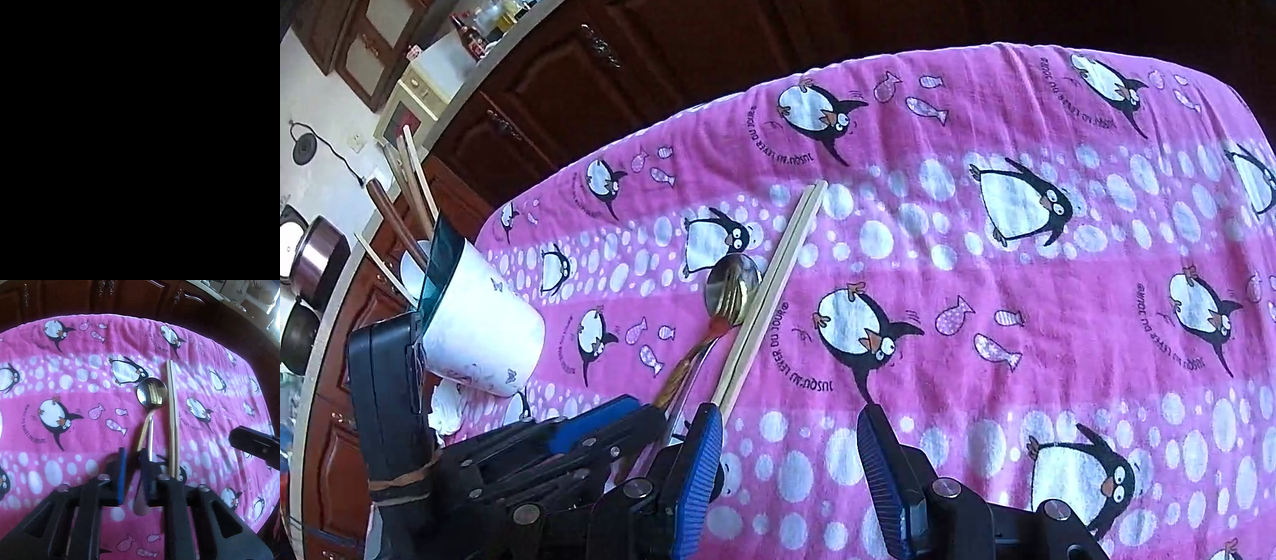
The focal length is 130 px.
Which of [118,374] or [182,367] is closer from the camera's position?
[118,374]

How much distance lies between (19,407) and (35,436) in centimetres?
5.0

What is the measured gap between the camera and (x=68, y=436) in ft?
0.383

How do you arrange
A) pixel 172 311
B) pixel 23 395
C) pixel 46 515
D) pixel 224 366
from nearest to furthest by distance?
pixel 46 515 < pixel 23 395 < pixel 224 366 < pixel 172 311

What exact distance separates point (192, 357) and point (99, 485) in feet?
0.817

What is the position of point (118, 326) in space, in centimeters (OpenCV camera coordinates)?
(-3.1, -14.3, 16.5)

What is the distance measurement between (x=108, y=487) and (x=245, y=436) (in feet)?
0.384

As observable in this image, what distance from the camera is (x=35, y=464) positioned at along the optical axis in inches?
3.65

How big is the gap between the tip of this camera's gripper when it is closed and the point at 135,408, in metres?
0.054

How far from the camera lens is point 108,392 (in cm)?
15.4

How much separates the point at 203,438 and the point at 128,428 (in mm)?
101

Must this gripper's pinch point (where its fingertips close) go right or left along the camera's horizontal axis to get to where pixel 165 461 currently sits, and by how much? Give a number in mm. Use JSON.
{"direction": "right", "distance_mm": 35}

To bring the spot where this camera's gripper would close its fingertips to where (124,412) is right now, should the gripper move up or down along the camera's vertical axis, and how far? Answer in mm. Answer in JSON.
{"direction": "up", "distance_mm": 44}

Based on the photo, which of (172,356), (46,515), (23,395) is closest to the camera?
(46,515)

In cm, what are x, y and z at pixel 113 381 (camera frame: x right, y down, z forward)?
(-3.4, -5.0, 16.3)

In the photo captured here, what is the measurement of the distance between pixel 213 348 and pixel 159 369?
0.160m

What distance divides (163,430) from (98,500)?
10.8 centimetres

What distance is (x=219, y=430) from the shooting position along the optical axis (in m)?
0.178

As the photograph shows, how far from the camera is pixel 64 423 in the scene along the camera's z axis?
121 millimetres

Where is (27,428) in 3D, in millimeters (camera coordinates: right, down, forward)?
(-121, 9, 105)

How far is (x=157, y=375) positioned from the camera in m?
0.190

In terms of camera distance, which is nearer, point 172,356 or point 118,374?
point 118,374

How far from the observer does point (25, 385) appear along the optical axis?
124 mm

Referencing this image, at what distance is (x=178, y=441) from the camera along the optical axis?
0.472 ft

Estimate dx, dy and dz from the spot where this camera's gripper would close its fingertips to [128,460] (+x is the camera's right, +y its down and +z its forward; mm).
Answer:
(-3, 3, -6)

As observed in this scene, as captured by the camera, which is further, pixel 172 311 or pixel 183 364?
pixel 172 311

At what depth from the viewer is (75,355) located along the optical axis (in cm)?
15.7
